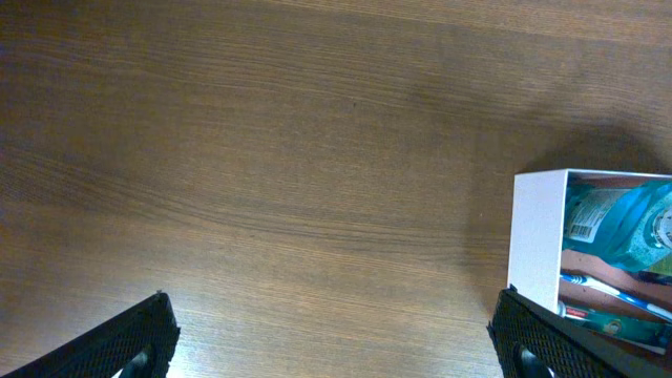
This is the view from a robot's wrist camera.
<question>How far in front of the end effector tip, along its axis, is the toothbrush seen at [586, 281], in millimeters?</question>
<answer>218 mm</answer>
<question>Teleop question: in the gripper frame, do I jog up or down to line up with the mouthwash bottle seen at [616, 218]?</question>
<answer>down</answer>
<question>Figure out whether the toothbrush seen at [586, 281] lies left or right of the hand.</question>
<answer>right</answer>
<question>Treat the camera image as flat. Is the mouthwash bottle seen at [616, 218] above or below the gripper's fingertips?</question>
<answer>above</answer>
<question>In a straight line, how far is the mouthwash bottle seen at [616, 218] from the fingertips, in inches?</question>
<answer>11.3 in</answer>
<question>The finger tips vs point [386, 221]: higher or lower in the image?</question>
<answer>lower</answer>
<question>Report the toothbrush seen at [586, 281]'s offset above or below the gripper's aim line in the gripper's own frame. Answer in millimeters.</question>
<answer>down 181 mm</answer>
